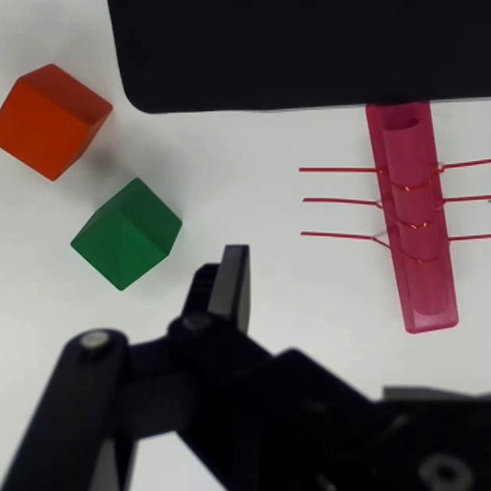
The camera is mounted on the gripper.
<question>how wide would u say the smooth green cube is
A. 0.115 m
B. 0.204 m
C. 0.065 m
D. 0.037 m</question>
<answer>C.</answer>
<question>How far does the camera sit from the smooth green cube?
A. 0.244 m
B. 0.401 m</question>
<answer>B.</answer>
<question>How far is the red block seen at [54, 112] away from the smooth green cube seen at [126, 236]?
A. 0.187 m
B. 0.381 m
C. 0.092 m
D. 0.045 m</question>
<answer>C.</answer>
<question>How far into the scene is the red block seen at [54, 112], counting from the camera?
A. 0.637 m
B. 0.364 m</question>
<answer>B.</answer>
